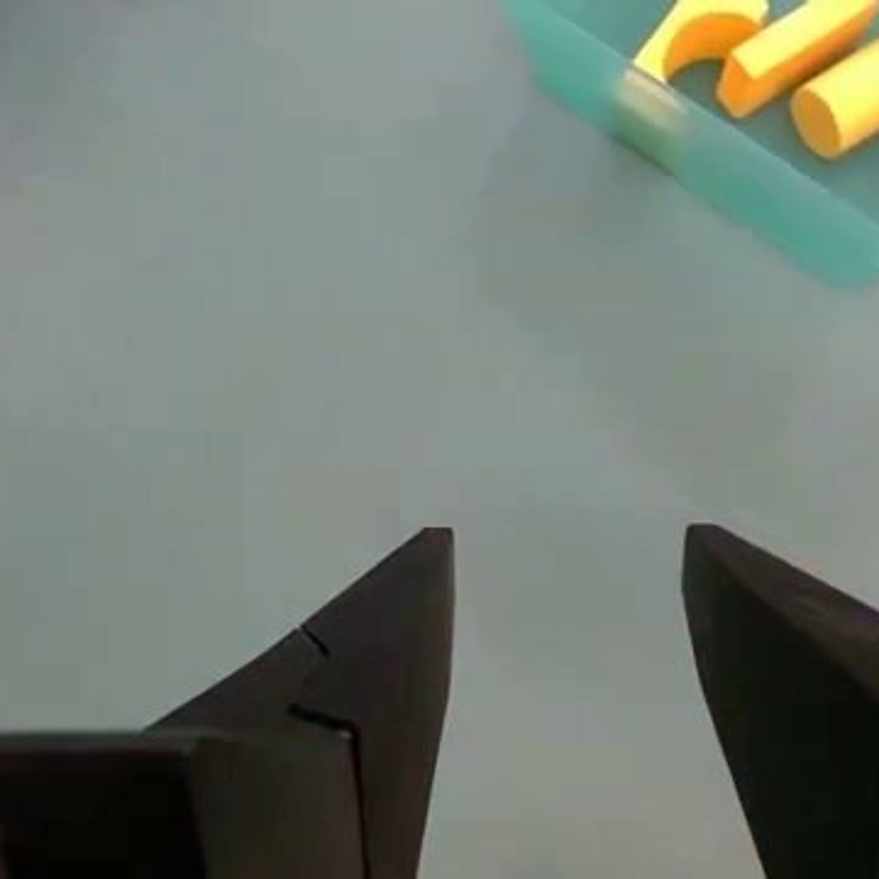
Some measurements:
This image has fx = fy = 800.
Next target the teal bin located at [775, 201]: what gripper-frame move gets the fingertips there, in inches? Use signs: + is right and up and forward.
[3.4, 1.3, 8.2]
